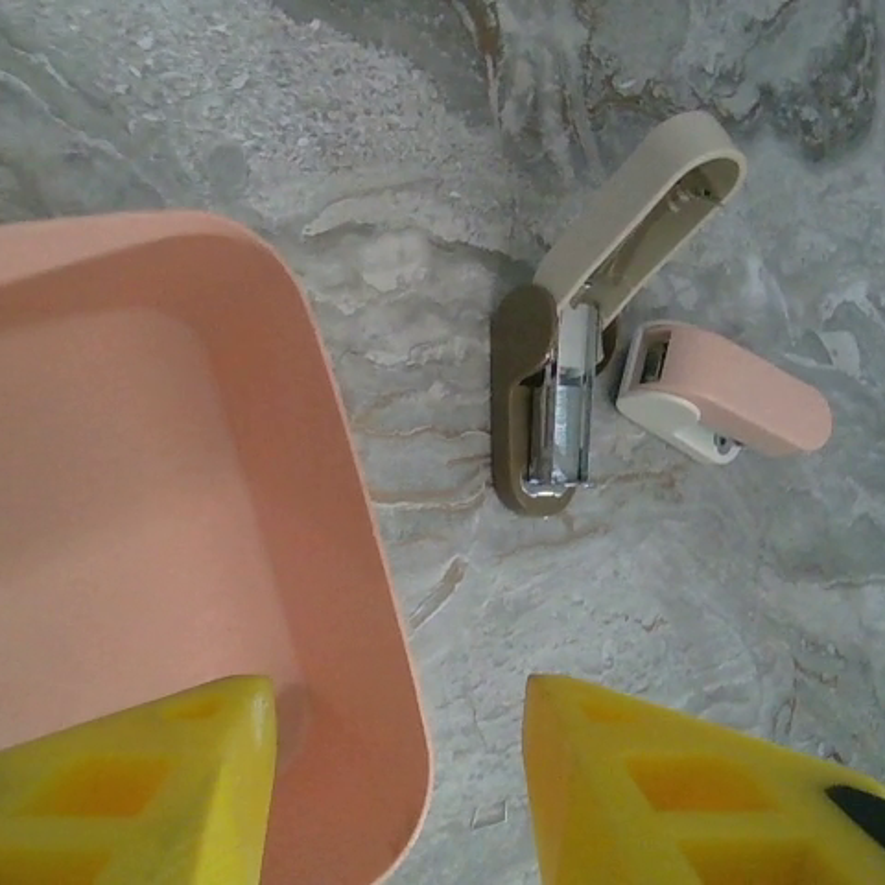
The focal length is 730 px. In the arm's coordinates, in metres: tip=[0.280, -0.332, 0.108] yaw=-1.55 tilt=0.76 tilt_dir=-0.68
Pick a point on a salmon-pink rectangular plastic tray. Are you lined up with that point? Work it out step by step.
Salmon-pink rectangular plastic tray: at (353, 535)
Where the gripper would land if lowered vertically: (206, 632)
Error right in the picture ≈ 0.017 m
Error up in the picture ≈ 0.022 m
Picture right, in the arm's axes = (cos(yaw), sin(yaw)) = (cos(-1.55), sin(-1.55)) = (0.021, -1.000)
Picture up, in the arm's axes = (-sin(yaw), cos(yaw)) = (1.000, 0.021)
Move = error right × picture right + error up × picture up = 0.017 × (0.021, -1.000) + 0.022 × (1.000, 0.021) = (0.022, -0.017) m
New position = tip + move = (0.280, -0.332) + (0.022, -0.017) = (0.302, -0.349) m
Distance to move = √(0.022² + (-0.017)²) = 0.028 m
Lined up (within 0.02 m)? 0.028 ≥ 0.02, so no
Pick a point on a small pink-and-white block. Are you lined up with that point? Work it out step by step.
Small pink-and-white block: at (721, 391)
Where the gripper would land if lowered vertically: (206, 632)
Error right in the picture ≈ 0.146 m
Error up in the picture ≈ 0.063 m
Picture right, in the arm's axes = (cos(yaw), sin(yaw)) = (cos(-1.55), sin(-1.55)) = (0.021, -1.000)
Picture up, in the arm's axes = (-sin(yaw), cos(yaw)) = (1.000, 0.021)
Move = error right × picture right + error up × picture up = 0.146 × (0.021, -1.000) + 0.063 × (1.000, 0.021) = (0.066, -0.145) m
New position = tip + move = (0.280, -0.332) + (0.066, -0.145) = (0.346, -0.477) m
Distance to move = √(0.066² + (-0.145)²) = 0.159 m
Lined up (within 0.02 m)? 0.159 ≥ 0.02, so no
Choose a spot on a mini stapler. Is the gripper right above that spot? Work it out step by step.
Mini stapler: at (565, 397)
Where the gripper would land if lowered vertically: (206, 632)
Error right in the picture ≈ 0.094 m
Error up in the picture ≈ 0.059 m
Picture right, in the arm's axes = (cos(yaw), sin(yaw)) = (cos(-1.55), sin(-1.55)) = (0.021, -1.000)
Picture up, in the arm's axes = (-sin(yaw), cos(yaw)) = (1.000, 0.021)
Move = error right × picture right + error up × picture up = 0.094 × (0.021, -1.000) + 0.059 × (1.000, 0.021) = (0.061, -0.093) m
New position = tip + move = (0.280, -0.332) + (0.061, -0.093) = (0.341, -0.425) m
Distance to move = √(0.061² + (-0.093)²) = 0.111 m
Lined up (within 0.02 m)? 0.111 ≥ 0.02, so no
